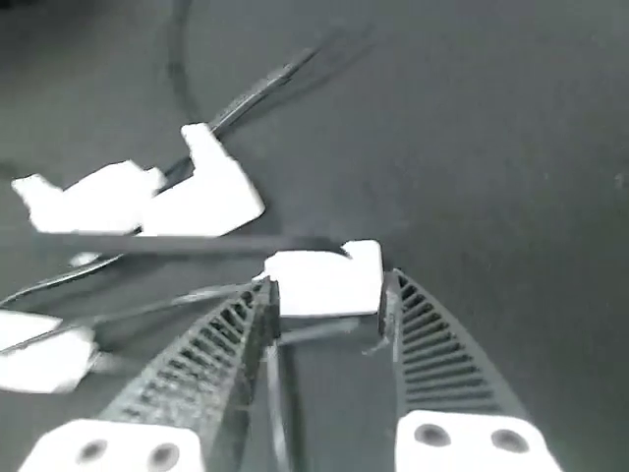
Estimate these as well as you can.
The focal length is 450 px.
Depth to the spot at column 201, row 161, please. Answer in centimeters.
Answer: 21.3 cm.
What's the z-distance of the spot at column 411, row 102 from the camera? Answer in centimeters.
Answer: 23.7 cm.
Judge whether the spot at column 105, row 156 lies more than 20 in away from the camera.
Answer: No.
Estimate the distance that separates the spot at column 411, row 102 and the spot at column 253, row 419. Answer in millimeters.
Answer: 175 mm.
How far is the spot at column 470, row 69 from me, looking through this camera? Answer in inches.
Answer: 9.4 in.
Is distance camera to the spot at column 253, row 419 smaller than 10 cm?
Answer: No.
